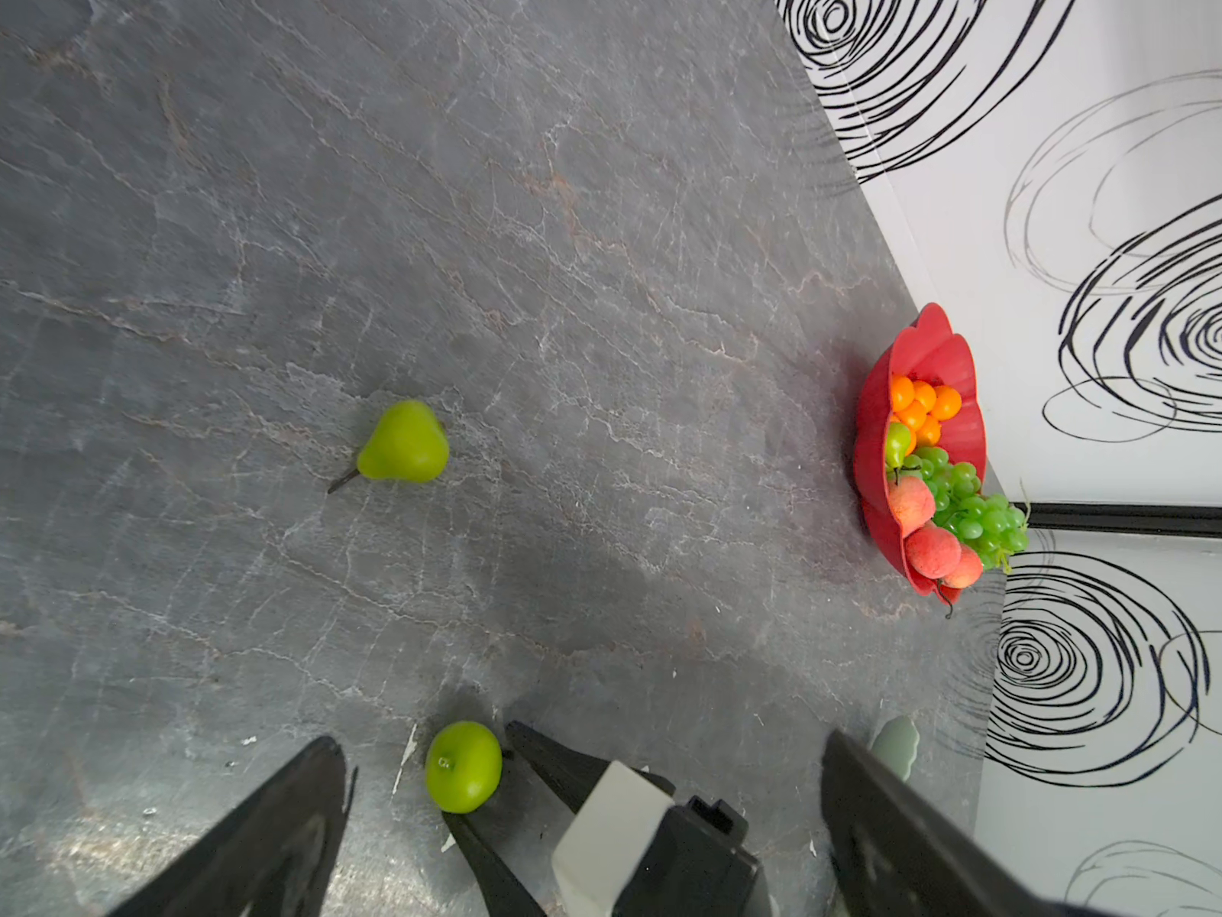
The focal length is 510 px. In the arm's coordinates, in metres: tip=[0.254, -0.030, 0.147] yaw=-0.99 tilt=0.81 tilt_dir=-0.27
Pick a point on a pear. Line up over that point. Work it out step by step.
Pear: at (404, 453)
Where the gripper would land: (357, 612)
Error right in the image: about 0.009 m
Error up in the image: about 0.059 m
Image right, in the arm's axes = (cos(yaw), sin(yaw)) = (cos(-0.99), sin(-0.99)) = (0.549, -0.836)
Image up, in the arm's axes = (-sin(yaw), cos(yaw)) = (0.836, 0.549)
Move = error right * image right + error up * image up = 0.009 * (0.549, -0.836) + 0.059 * (0.836, 0.549) = (0.054, 0.025) m
Goal = tip + move = (0.254, -0.030) + (0.054, 0.025) = (0.308, -0.005) m
Distance to move = sqrt(0.054^2 + 0.025^2) = 0.060 m
Already lined up (within 0.02 m)? 0.060 >= 0.02, so no
